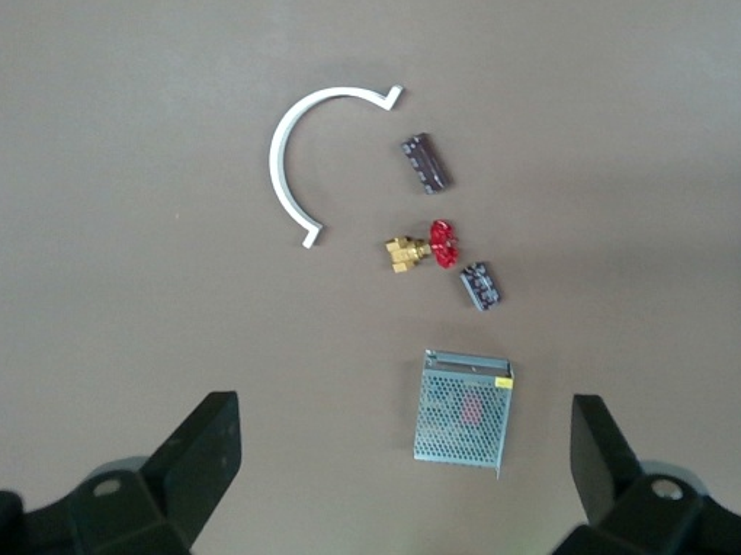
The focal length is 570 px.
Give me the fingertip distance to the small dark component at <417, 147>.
Close to 0.447m.
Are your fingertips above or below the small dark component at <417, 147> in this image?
The fingertips appear below the small dark component at <417, 147> in the image.
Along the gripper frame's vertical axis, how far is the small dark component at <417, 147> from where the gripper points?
You'd move 0.092m up.
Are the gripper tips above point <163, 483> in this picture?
Yes.
